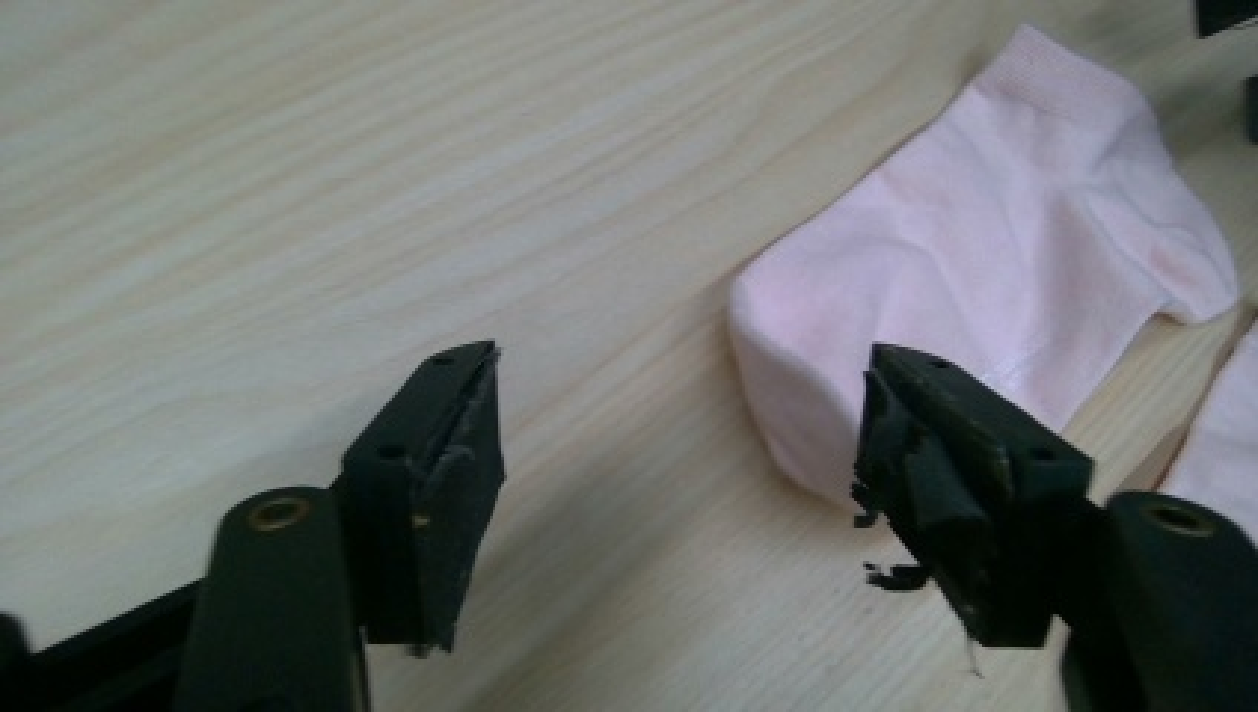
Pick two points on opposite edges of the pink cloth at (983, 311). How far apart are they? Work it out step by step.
Physical size ≈ 8.1 cm
Edges: (879, 167), (1063, 422)
Size in the image = √((1063 - 879)² + (422 - 167)²) = 314 px
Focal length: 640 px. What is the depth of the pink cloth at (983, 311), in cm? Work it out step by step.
Depth = focal length · physical size / size in the image = 640 · 8.1 / 314 = 16.5 cm
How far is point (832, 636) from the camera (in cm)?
13.0
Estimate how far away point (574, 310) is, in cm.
14.5
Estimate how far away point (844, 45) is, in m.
0.20
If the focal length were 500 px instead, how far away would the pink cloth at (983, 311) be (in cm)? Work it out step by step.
Depth = focal length · physical size / size in the image = 500 · 8.1 / 314 = 12.9 cm
